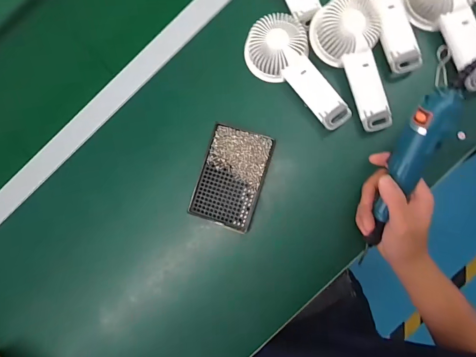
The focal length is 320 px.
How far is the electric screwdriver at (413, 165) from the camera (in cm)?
35.5
